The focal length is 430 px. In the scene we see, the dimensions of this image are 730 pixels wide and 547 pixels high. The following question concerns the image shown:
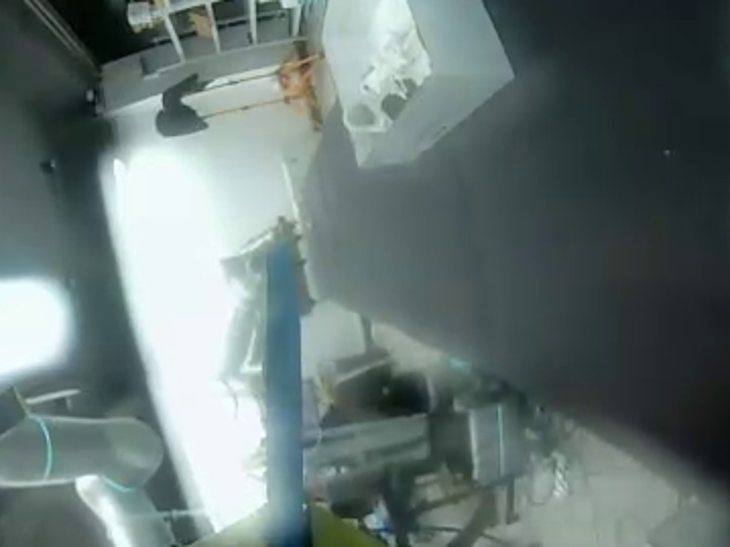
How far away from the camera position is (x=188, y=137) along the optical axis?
172.88 inches

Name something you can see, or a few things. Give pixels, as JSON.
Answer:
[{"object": "insole", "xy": [285, 448]}]

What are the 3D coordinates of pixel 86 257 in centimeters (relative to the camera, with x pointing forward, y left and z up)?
(393.7, 295.5, 28.8)

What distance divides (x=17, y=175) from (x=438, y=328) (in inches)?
151.58

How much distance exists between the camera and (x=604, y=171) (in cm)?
33.3

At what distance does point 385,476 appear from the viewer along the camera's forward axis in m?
2.30

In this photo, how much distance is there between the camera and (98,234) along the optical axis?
4015mm

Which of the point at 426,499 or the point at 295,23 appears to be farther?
the point at 295,23

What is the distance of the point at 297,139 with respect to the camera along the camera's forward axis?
4653 mm

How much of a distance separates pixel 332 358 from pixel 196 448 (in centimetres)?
186.2

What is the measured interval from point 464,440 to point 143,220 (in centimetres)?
392.9

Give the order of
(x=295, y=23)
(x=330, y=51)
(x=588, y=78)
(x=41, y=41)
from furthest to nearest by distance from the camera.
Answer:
(x=295, y=23) → (x=41, y=41) → (x=330, y=51) → (x=588, y=78)

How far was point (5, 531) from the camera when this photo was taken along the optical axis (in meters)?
1.75

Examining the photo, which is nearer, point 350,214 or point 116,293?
point 350,214

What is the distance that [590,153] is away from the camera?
34.6cm

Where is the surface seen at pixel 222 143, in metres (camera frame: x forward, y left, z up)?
(4.463, 1.516, 1.498)

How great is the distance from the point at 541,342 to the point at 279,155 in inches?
175.85

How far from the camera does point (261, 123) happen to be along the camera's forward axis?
179.88 inches
